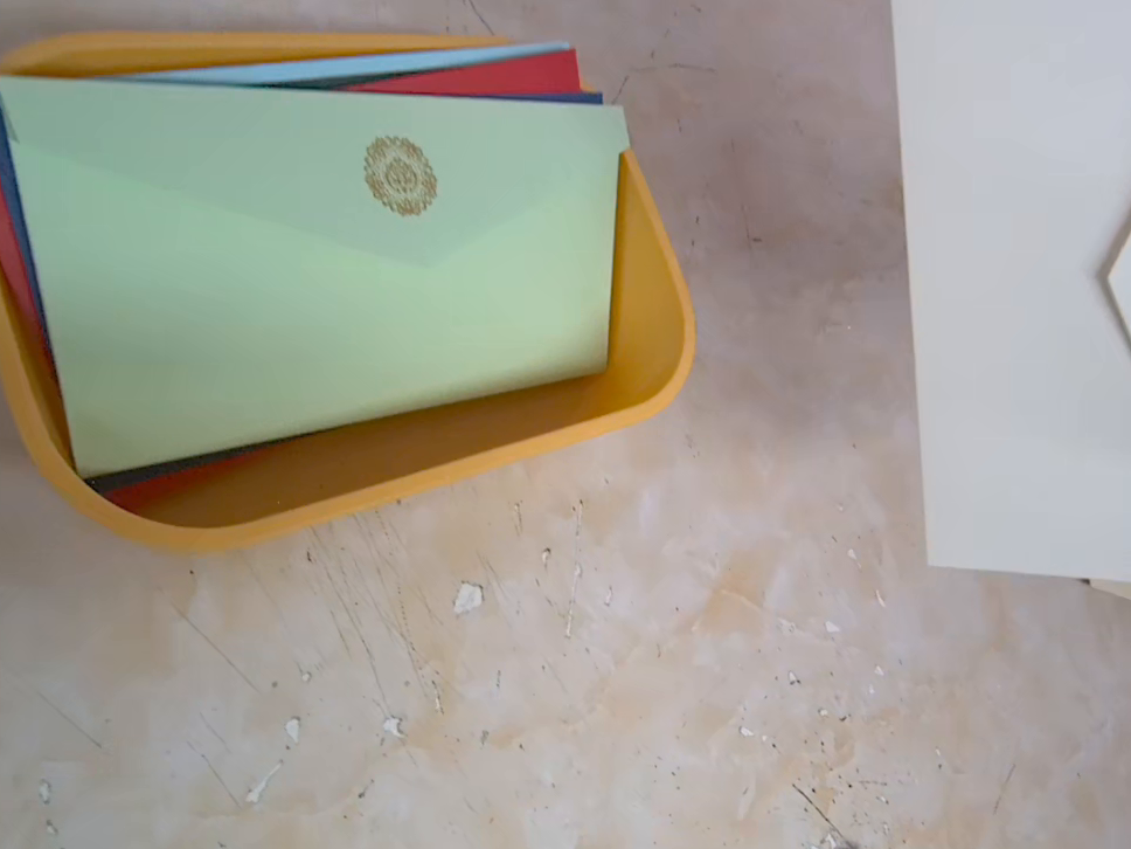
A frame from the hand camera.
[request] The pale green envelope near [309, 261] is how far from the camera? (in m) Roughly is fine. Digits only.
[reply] 0.26
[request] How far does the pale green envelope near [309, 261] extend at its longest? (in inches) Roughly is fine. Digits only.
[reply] 9
